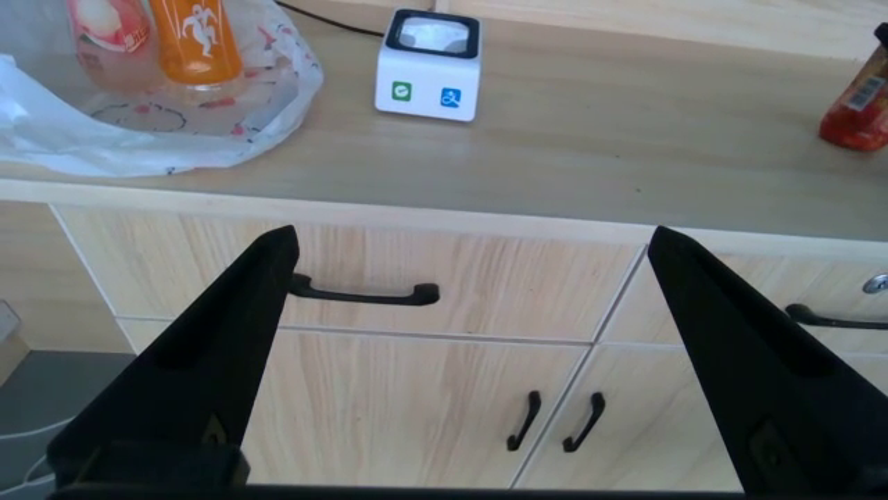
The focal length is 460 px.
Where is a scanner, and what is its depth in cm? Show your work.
Position in the image: (432, 63)
Edge pixels: (377, 58), (480, 71)
Apparent size = √((480 − 377)² + (71 − 58)²) = 104 px
True size ≈ 9.1 cm
Depth = focal length × true size / apparent size = 460 × 9.1 / 104 = 40.2 cm
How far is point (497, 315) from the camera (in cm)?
41.5
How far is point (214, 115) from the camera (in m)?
0.390
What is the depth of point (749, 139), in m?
0.494
